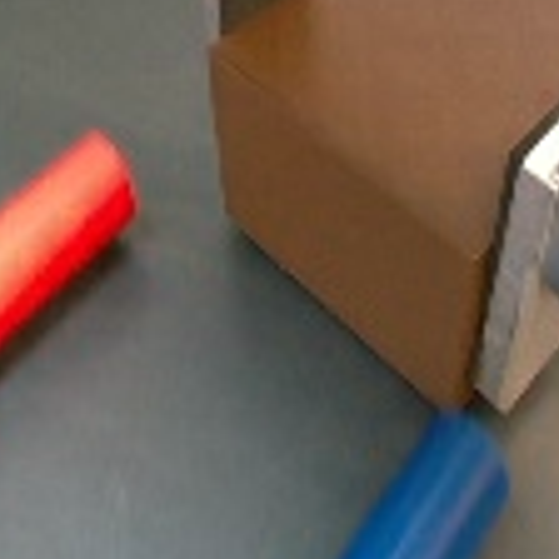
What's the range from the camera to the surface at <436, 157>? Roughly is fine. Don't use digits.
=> Fourteen centimetres.
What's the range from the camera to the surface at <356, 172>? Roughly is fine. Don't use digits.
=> Fourteen centimetres.
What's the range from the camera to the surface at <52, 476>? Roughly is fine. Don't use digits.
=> Fourteen centimetres.
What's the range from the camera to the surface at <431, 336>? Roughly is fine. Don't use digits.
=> Fourteen centimetres.
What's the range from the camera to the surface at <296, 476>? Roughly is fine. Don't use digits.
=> Thirteen centimetres.
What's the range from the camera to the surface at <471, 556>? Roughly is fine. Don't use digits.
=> Eleven centimetres.
